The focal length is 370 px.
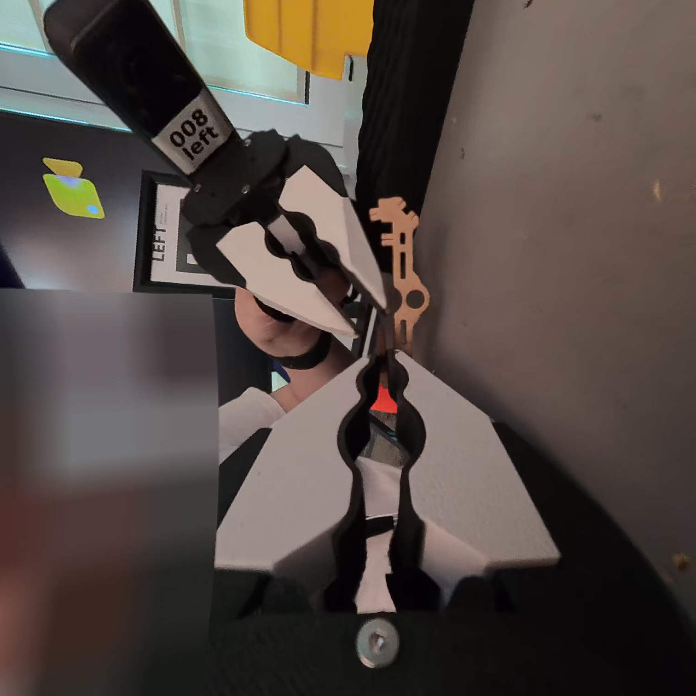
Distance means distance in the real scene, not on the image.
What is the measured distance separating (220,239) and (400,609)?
209 millimetres

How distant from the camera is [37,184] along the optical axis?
1297 mm

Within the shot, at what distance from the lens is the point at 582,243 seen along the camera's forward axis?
80 mm

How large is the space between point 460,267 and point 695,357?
97 millimetres

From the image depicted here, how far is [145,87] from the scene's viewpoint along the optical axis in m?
0.20

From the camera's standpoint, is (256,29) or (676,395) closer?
(676,395)

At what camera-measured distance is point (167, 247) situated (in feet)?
2.50

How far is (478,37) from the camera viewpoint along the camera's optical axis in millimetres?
140

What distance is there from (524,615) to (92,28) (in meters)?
0.24

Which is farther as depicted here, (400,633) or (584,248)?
(584,248)

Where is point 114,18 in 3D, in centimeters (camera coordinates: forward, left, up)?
(17.5, 9.2, 13.1)

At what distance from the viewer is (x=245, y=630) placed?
49mm

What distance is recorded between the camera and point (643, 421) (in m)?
0.06

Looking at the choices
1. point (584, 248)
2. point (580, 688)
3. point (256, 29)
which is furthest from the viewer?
point (256, 29)

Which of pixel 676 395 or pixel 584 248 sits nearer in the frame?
pixel 676 395

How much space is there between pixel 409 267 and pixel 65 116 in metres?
2.99

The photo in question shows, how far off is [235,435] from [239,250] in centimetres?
23.8

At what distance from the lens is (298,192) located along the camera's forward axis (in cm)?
20.5

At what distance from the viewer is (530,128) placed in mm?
103

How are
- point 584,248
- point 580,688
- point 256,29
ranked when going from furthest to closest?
point 256,29 → point 584,248 → point 580,688

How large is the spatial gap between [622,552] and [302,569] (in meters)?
0.06

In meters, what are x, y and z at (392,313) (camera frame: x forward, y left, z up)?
(0.173, -0.021, 0.015)

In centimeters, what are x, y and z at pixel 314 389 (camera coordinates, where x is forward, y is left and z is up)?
(38.9, 3.3, -4.5)
